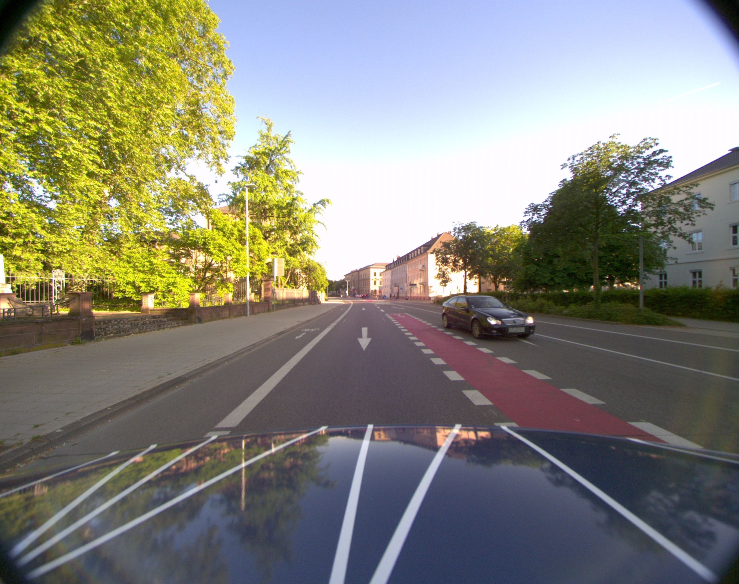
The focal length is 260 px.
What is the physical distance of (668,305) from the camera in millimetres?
15599

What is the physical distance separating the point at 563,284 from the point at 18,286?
1617 inches

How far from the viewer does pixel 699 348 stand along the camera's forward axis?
758 centimetres

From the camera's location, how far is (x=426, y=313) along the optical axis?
1971 cm

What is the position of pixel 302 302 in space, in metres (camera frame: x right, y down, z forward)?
(-8.43, 0.92, 31.83)

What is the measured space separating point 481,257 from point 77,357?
35646 millimetres

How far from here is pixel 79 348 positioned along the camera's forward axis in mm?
7300

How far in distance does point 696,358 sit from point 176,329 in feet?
55.4

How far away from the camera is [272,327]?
12.5 m

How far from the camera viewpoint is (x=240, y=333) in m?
10.5

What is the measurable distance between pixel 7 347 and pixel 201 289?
13613 mm

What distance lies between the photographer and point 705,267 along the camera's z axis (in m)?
26.3

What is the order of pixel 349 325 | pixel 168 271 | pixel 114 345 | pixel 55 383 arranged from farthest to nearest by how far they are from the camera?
pixel 168 271
pixel 349 325
pixel 114 345
pixel 55 383

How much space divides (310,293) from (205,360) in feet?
98.2

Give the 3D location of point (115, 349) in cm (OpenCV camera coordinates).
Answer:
(-725, 153, 735)

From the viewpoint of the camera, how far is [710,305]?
45.0 feet

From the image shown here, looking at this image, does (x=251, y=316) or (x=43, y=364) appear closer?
(x=43, y=364)

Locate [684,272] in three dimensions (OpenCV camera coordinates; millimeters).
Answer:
(33836, -2412, 28040)

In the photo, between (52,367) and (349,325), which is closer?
(52,367)

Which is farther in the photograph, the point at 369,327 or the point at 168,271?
the point at 168,271

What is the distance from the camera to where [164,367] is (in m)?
5.85

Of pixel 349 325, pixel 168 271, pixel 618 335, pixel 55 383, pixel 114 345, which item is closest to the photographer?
pixel 55 383

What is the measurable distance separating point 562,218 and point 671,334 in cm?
909
